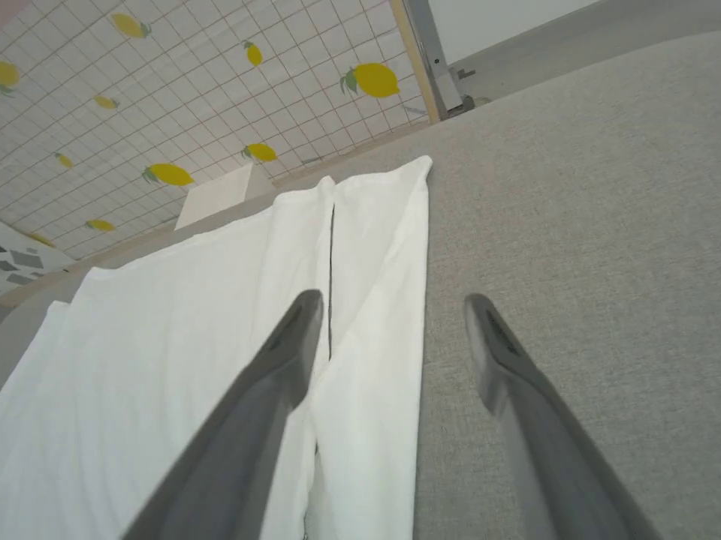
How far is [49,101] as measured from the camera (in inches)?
32.82

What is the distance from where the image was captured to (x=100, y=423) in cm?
32.3

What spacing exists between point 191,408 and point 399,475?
0.568 ft

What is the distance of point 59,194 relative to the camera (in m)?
1.06

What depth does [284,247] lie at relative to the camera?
349 mm

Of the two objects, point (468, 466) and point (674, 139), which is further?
point (674, 139)

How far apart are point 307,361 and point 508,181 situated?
0.24 meters

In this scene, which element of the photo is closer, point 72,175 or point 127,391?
point 127,391

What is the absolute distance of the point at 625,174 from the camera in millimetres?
240

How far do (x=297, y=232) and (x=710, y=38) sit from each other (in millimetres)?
399

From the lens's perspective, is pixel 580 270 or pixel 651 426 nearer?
pixel 651 426

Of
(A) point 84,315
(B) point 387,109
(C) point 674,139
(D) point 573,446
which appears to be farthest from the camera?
(B) point 387,109

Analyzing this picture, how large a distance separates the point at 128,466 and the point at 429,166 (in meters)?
0.34

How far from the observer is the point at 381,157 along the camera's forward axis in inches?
14.89

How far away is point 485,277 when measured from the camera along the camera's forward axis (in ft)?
0.79

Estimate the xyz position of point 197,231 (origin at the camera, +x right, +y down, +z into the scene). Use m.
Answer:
(-0.199, -0.047, 0.464)

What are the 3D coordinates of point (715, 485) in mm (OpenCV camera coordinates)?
(153, 93, 145)

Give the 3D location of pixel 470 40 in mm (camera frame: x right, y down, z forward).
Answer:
(274, -570, 895)

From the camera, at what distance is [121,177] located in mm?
1015

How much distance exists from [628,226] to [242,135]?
0.88m

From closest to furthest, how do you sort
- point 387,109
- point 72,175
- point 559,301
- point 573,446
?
point 573,446 → point 559,301 → point 387,109 → point 72,175

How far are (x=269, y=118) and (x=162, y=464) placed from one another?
0.79 meters

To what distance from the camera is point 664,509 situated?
0.485 ft
